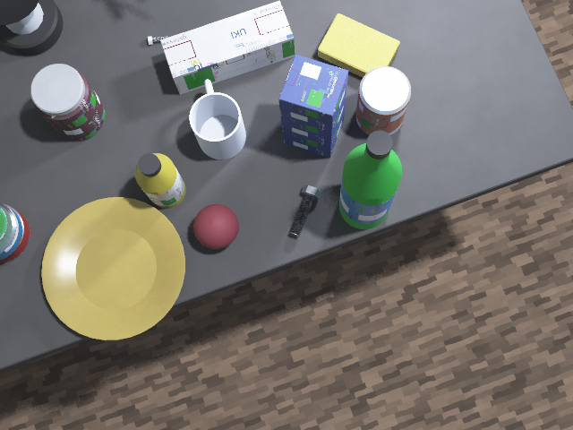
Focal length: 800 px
What's the distance from my viewpoint to point 572,222, in meters? A rough figure will do. Digits only.
1.9
Depth estimate for the can at 382,100, please. I need it in meters. A rough figure will do. Digits only.
1.1
How far does the bolt at 304,208 lie from the point of view of this shot, in meters? A rough figure will do. Digits only.
1.2
which of point 194,314 and the jar at 67,101 does the camera see from farther away
point 194,314
What's the distance from my viewpoint to the plate at 113,268, in meters? A rough figure will do. Digits only.
1.2
How far off is point 141,175 from whoever took this picture, in meters? A rough figure will do. Digits only.
1.1
does point 329,284 sit closer to the lens than point 141,46 does
Yes or no?
No
Point 153,73 — depth, in meters? A rough figure will do. Digits only.
1.3
